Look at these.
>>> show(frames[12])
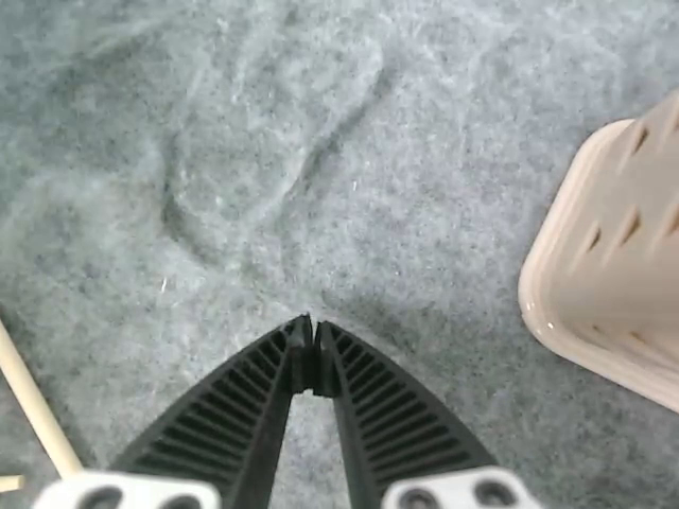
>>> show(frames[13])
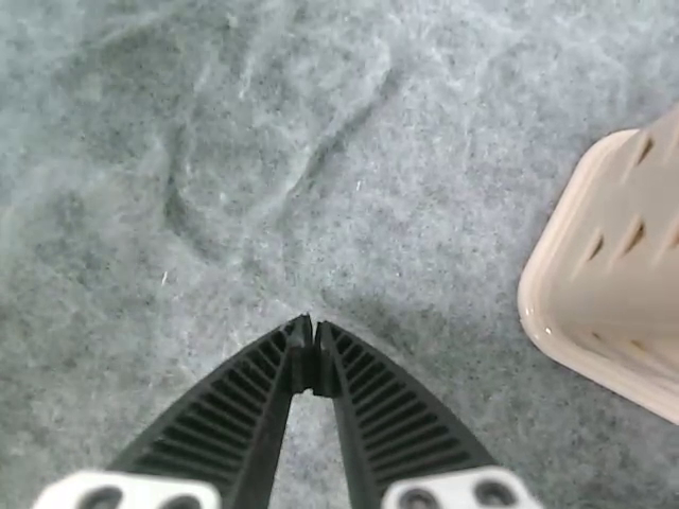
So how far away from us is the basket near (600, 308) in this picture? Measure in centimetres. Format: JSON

{"estimate_cm": 10.3}

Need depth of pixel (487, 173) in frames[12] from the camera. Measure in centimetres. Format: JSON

{"estimate_cm": 14.3}

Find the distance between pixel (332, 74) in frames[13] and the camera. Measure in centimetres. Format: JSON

{"estimate_cm": 14.7}

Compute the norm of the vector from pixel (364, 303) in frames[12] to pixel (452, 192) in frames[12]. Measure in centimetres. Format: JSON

{"estimate_cm": 4.2}

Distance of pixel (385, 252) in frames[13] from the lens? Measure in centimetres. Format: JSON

{"estimate_cm": 14.2}

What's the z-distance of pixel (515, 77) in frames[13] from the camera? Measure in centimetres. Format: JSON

{"estimate_cm": 14.5}

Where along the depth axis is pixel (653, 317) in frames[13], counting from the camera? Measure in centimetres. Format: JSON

{"estimate_cm": 8.3}

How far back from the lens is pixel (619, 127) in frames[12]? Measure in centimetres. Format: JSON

{"estimate_cm": 13.9}

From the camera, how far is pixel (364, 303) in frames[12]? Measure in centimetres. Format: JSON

{"estimate_cm": 14.1}

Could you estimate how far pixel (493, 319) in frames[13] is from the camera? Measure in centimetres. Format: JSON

{"estimate_cm": 13.9}

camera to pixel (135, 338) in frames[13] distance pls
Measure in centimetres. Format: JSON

{"estimate_cm": 14.1}

